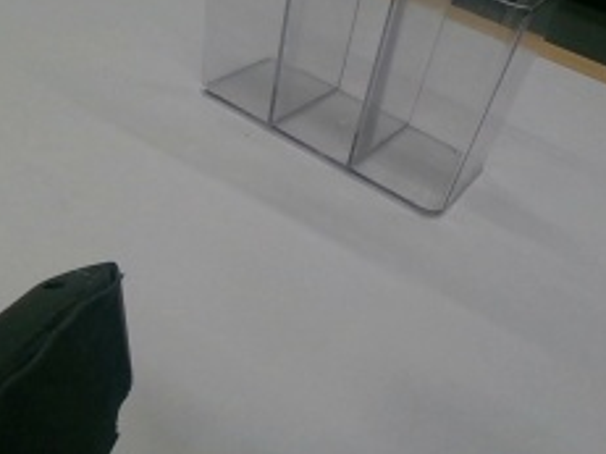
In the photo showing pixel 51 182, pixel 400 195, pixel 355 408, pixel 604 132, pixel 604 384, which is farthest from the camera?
pixel 604 132

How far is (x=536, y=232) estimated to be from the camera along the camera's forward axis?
23.7cm

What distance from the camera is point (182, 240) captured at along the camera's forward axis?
0.20m

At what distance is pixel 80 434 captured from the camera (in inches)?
2.97

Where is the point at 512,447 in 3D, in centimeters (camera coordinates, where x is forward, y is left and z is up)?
(15.8, -6.0, -6.3)

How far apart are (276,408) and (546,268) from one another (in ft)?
0.42

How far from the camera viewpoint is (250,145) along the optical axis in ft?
0.81

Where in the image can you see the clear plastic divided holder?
(376,56)

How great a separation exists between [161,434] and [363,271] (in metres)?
0.09

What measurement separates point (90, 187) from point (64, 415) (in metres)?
0.15

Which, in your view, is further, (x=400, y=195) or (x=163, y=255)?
(x=400, y=195)

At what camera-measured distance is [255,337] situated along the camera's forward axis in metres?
0.17

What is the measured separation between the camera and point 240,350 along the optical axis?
167 millimetres

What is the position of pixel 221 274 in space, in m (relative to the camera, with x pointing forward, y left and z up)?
(0.188, 0.026, -0.016)

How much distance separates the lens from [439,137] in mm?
211

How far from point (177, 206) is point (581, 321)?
0.15 meters

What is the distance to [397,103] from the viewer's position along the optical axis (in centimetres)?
21.1

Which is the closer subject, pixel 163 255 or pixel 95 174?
pixel 163 255
